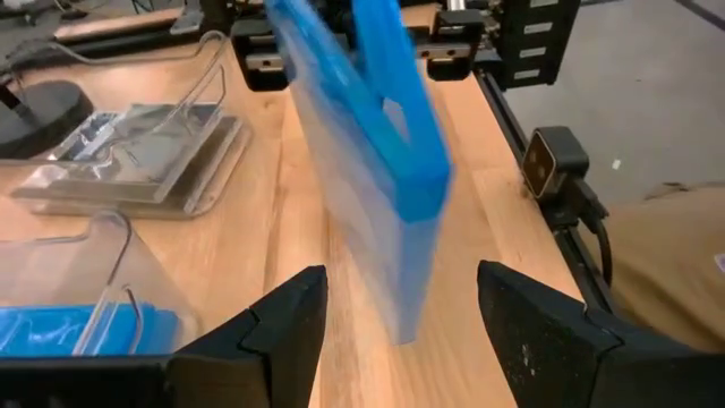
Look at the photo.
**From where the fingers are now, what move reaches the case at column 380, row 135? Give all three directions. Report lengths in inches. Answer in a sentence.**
Travel 0.2 inches to the left, 1.6 inches up and 0.1 inches forward.

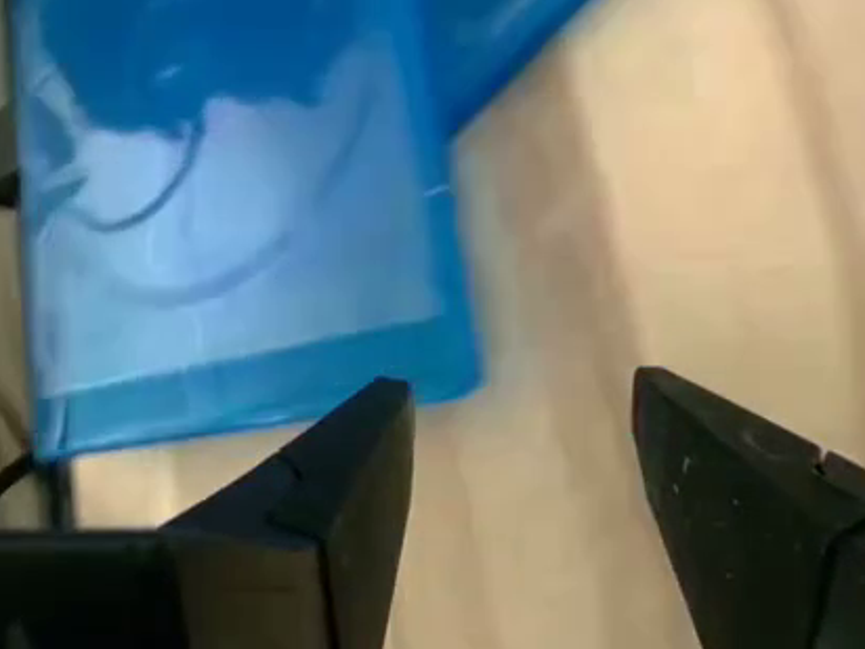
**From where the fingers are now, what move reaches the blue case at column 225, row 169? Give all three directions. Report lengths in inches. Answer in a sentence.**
Travel 2.7 inches to the left, 0.8 inches up and 2.8 inches forward.

